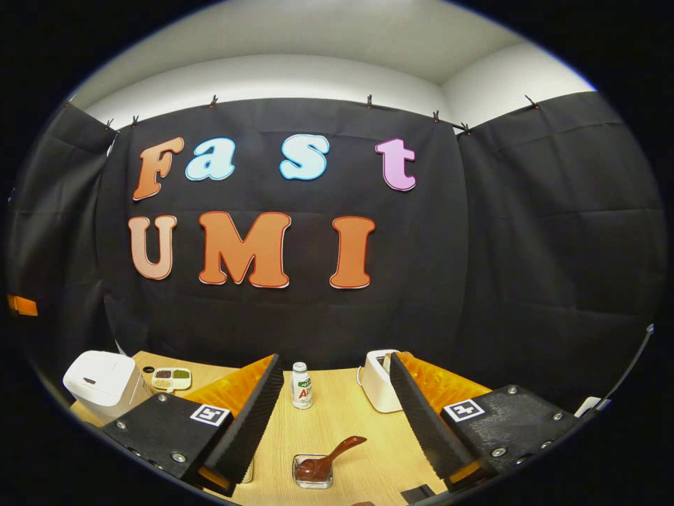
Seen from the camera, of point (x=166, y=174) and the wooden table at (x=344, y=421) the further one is point (x=166, y=174).
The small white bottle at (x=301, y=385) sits 51.4 cm from the camera.
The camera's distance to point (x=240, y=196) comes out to 79.2 cm.
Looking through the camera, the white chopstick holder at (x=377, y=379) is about 53.7 cm away.
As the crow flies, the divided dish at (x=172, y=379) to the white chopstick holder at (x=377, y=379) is 73.7 cm.
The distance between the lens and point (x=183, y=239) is 76.1 cm.
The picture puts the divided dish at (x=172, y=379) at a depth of 53.2 cm.
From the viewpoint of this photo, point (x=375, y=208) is 86.7 cm away.
